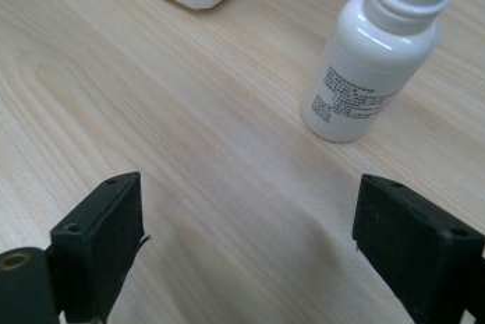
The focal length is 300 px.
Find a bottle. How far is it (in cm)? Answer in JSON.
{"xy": [382, 43], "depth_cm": 8.8}
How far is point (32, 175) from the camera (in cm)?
12.5
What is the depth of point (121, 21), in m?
0.161
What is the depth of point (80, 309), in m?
0.064
